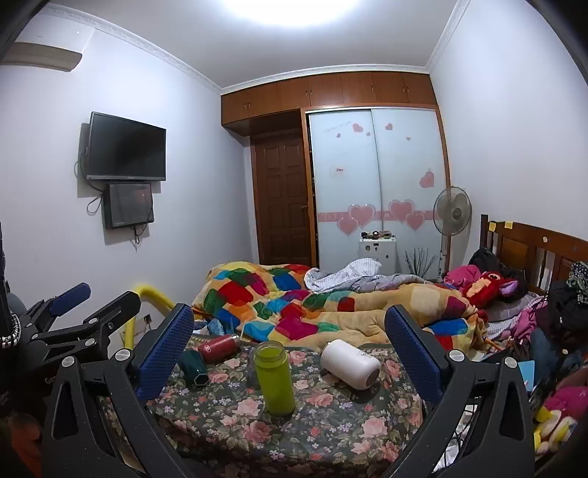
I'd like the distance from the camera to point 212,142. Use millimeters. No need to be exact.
2323 millimeters
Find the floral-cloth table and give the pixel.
331,423
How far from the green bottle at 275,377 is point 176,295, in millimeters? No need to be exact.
1710 millimeters
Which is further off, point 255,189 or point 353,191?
point 255,189
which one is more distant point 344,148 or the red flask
point 344,148
